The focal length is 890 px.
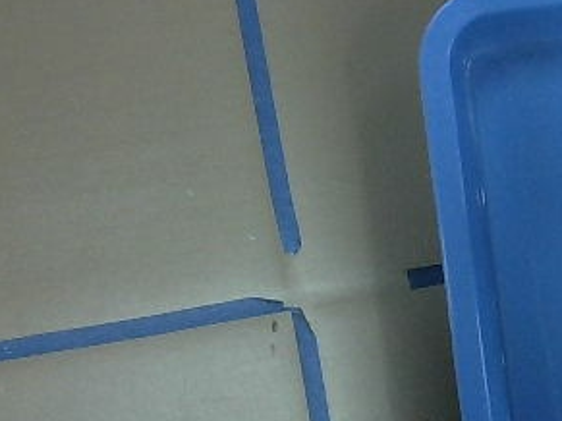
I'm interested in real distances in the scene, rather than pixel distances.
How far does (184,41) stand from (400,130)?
11.7 cm

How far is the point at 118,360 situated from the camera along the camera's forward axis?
47.2 centimetres

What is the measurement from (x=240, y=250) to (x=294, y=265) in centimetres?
2.8

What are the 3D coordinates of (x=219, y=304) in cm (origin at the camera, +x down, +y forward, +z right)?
(4.7, 46.3, -3.1)

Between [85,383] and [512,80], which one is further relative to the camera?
[85,383]

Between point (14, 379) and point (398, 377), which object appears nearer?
point (398, 377)

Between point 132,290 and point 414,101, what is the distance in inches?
6.76

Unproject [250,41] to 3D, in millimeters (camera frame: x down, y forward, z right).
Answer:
(-85, 456, -15)

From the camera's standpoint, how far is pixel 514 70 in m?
0.435

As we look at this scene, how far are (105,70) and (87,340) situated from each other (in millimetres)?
137

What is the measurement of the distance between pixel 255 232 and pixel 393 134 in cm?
8.5

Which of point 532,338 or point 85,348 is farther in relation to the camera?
point 85,348

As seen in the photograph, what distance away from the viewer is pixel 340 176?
0.451m

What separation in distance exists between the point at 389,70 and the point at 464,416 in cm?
17.4

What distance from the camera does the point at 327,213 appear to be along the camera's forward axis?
1.486 ft

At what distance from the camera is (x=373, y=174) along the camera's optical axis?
0.449 metres

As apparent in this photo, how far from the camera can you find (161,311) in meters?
0.468

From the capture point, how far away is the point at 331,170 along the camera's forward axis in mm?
452

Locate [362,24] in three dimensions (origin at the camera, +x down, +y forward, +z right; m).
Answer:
(-0.094, 0.448, 0.040)

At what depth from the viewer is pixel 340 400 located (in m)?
0.454

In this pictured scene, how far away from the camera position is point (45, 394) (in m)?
0.478
